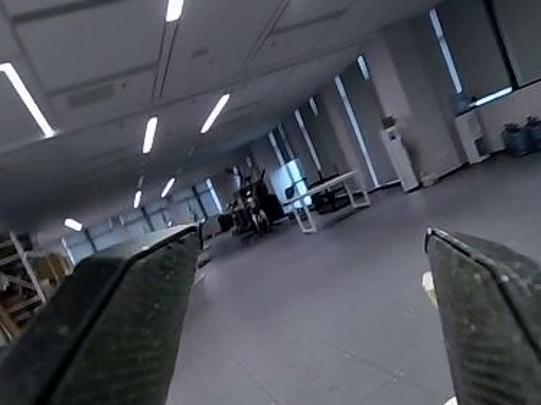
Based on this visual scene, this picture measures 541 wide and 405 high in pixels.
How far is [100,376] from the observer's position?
6.3 cm

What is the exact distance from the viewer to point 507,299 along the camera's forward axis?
0.061 metres

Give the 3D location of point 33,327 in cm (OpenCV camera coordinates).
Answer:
(-3.1, 1.7, 6.2)

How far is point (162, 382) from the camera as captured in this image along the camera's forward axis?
0.084 meters

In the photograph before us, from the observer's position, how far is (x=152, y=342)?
0.079 meters

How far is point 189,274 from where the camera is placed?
0.331 ft

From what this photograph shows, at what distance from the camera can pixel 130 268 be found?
2.88 inches

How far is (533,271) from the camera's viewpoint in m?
0.065

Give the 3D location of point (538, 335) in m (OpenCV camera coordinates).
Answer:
(0.036, 0.018, 0.055)

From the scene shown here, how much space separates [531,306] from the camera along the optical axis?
0.193 feet

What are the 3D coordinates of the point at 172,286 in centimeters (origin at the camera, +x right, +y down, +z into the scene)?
(-2.0, 1.7, 9.0)

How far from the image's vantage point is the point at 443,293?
3.41 inches
